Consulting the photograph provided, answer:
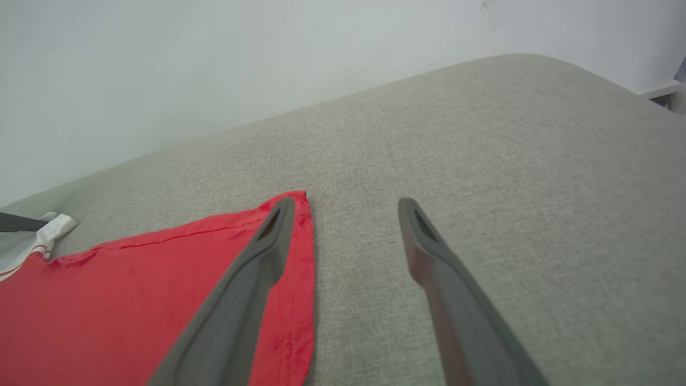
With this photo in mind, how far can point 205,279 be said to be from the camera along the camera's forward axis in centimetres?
18.0

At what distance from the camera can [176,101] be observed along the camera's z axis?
532 mm

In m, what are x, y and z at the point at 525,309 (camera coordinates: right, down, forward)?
(0.093, 0.060, 0.129)

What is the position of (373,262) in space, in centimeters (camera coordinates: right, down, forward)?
(1.9, 4.5, 16.3)

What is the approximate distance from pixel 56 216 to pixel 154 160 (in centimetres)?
13.2

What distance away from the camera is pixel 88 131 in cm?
55.8

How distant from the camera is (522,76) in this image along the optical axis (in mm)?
287

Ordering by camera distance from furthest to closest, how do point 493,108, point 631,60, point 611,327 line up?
point 631,60 → point 493,108 → point 611,327

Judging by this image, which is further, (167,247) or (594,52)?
(594,52)

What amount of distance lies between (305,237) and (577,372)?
0.157 meters

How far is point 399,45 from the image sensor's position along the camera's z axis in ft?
1.627

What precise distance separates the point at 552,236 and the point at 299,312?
6.07 inches

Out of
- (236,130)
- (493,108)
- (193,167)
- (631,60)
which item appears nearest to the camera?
(493,108)

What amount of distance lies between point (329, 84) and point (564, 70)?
381 mm

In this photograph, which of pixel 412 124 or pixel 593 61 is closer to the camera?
pixel 412 124

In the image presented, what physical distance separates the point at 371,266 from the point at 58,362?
0.222m

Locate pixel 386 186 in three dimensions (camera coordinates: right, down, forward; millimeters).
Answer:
(35, -3, 205)

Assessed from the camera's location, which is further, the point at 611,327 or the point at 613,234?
the point at 613,234

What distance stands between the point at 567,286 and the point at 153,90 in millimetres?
674

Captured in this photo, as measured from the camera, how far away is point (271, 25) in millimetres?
460

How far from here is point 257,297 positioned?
72mm

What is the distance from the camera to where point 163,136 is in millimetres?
580

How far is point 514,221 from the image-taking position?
0.531 ft
